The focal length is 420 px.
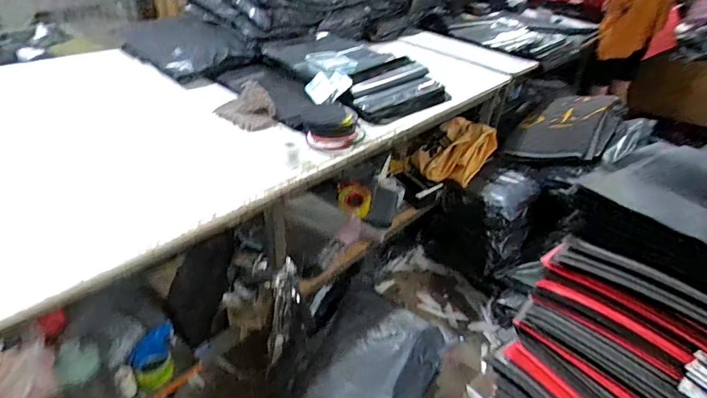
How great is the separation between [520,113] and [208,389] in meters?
1.681

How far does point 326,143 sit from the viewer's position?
1159 mm

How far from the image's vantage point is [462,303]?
1716 millimetres

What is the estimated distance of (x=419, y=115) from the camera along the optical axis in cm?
139.7

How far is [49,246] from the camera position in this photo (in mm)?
834

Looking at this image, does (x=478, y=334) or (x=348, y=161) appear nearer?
(x=348, y=161)

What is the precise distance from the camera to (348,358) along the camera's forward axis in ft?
4.104

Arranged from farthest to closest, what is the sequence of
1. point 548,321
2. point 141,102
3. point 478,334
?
1. point 478,334
2. point 141,102
3. point 548,321

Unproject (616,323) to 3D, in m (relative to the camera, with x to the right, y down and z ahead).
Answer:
(0.593, 0.279, 0.939)

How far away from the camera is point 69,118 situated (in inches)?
48.04

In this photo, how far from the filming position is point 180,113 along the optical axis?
128.5 centimetres

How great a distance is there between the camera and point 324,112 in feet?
4.023

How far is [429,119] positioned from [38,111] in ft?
3.914

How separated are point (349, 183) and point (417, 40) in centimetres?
104.0

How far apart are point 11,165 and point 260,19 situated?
2.943 feet

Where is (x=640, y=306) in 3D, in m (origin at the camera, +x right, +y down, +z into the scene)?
(0.625, 0.234, 0.908)

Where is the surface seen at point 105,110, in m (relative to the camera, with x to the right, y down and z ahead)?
(-0.760, -0.271, 1.276)

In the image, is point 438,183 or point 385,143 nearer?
point 385,143

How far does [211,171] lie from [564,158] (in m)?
1.348

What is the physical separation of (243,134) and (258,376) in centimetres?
77.1

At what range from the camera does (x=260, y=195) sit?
982 mm

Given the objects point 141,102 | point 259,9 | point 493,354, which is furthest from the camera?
point 259,9

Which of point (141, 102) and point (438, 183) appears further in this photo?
point (438, 183)
